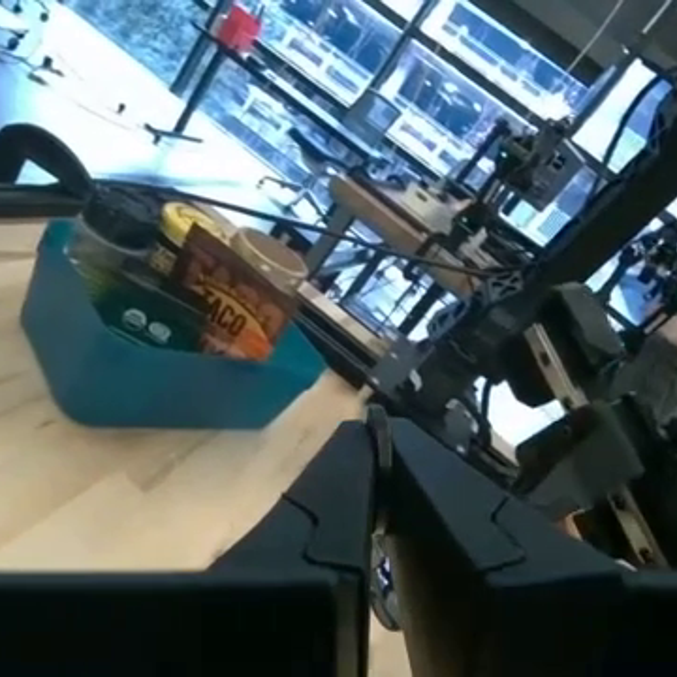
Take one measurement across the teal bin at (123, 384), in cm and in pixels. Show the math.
Actual size ≈ 18.4 cm
Edges: (26, 299), (274, 415)
Apparent size = sqrt((274 - 26)^2 + (415 - 299)^2) = 274 px
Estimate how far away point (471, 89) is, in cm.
413.7
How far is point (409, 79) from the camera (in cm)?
424.0
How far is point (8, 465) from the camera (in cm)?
29.8
